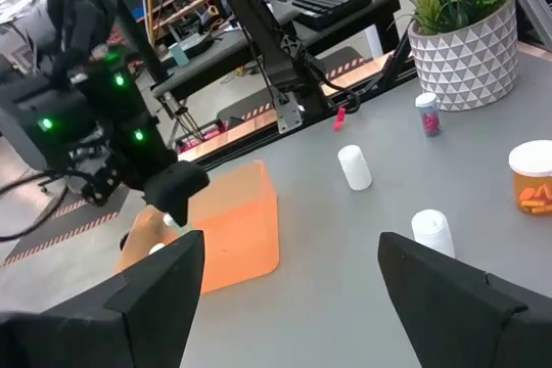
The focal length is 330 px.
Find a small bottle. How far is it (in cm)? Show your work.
Position in the image: (427, 100)
Opposite edges: (424, 93), (432, 136)
Apparent span = √((432 - 424)² + (136 - 93)²) = 44 px
Physical span ≈ 6.5 cm
Depth = focal length × physical span / apparent span = 330 × 6.5 / 44 = 48.8 cm
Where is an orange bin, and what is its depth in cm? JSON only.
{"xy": [232, 209], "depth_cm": 58.0}
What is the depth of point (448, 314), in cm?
7.3
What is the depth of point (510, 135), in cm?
42.0
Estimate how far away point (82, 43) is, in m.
0.285
